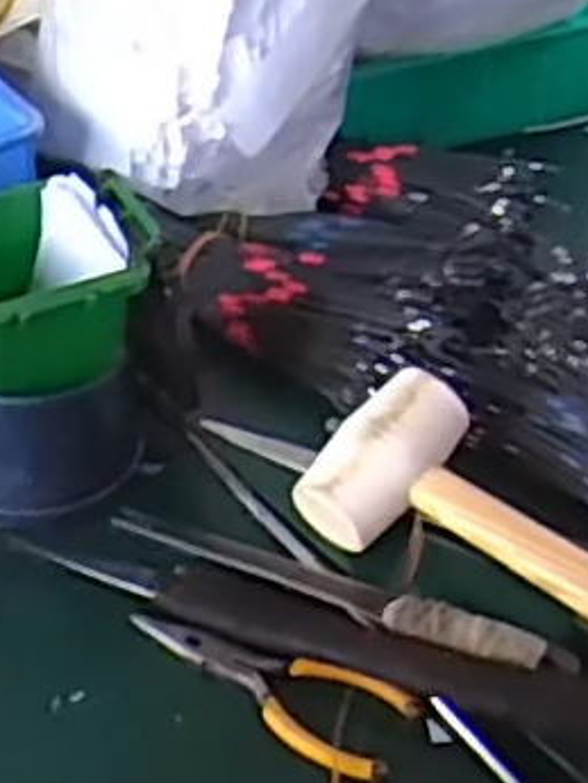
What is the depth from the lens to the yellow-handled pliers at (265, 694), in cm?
53.9
